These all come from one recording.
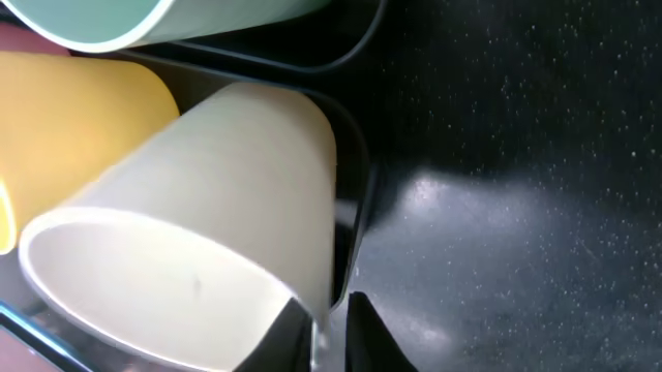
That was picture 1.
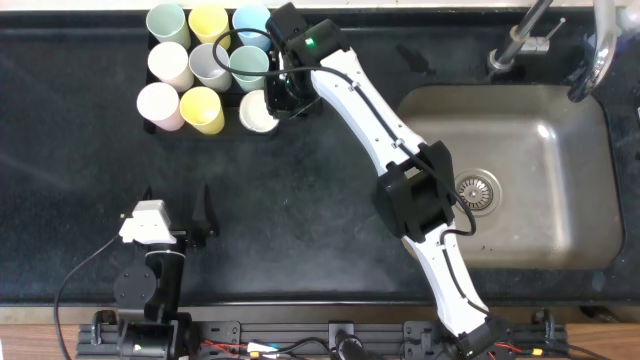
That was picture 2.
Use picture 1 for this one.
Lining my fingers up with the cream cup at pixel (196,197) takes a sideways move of 1.2 in to the left.
